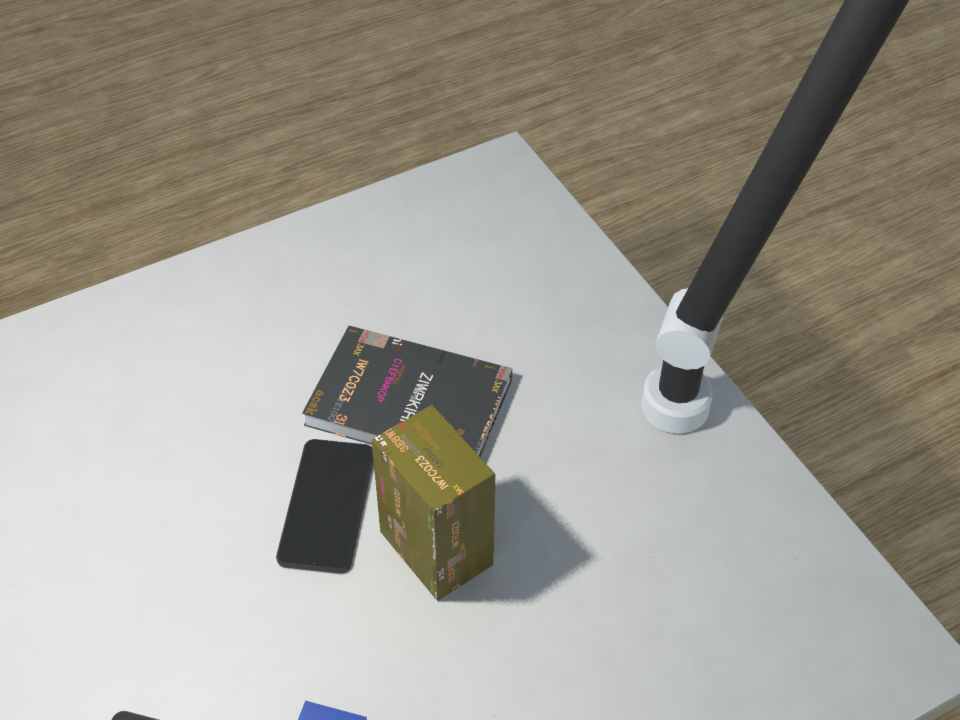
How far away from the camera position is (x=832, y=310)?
2.424 metres

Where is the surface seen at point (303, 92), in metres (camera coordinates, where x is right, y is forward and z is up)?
(-0.364, 2.803, 0.552)

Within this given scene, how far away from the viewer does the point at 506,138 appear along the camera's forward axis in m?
1.688

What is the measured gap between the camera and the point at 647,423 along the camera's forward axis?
1.405 metres

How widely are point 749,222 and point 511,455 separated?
362 millimetres

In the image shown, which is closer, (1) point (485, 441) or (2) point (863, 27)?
(2) point (863, 27)

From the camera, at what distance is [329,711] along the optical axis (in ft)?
3.743

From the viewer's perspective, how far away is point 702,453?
138.1cm

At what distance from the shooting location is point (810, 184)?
2634 millimetres

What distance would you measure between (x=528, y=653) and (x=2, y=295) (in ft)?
5.078

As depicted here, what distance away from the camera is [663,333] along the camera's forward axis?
1.295m

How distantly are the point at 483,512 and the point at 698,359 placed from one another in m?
0.265

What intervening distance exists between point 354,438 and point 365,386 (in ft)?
0.185

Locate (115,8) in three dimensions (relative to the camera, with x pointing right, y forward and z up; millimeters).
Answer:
(-800, 2982, 772)

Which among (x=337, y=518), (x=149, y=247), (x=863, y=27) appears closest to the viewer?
(x=863, y=27)

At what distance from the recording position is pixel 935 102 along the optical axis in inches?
109.97

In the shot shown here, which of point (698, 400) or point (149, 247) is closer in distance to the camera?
point (698, 400)
